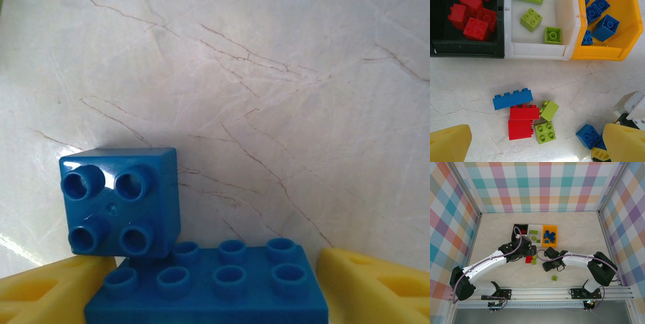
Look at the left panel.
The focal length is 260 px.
In the image from the wrist camera, what shift lines the gripper up on the square blue brick located at (120, 201)?
left 1.1 inches / up 1.1 inches
Is the long blue brick located at (215, 284) at a distance of less than 2.1 inches from the tips of the gripper fingers?
yes
Need depth of the square blue brick located at (120, 201) from the camera.
3.1 inches
